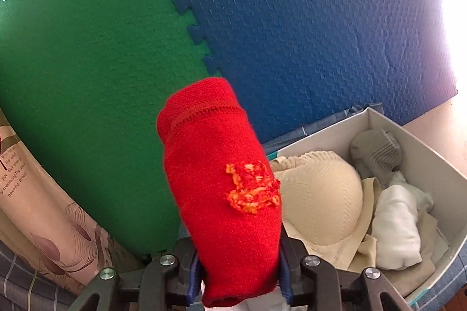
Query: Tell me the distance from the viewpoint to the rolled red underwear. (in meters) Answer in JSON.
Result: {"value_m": 0.082}
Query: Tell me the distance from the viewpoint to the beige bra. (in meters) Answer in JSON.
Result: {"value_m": 0.207}
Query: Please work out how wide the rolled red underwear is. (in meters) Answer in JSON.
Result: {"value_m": 0.045}
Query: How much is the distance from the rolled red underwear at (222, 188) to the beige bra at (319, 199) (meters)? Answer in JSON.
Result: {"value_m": 0.157}
